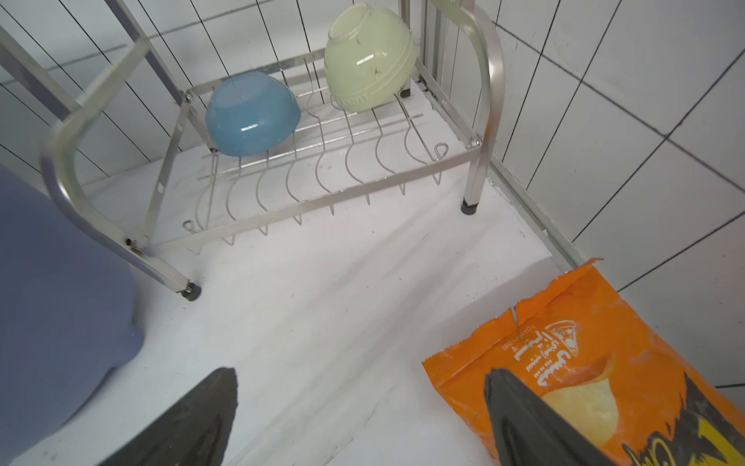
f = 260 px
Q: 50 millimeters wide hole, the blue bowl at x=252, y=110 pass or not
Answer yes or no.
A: no
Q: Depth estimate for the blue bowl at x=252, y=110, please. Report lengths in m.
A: 0.285 meters
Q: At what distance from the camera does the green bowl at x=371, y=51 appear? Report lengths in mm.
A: 267 millimeters
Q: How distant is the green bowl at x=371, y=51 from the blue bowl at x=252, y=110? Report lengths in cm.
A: 14.0 centimeters
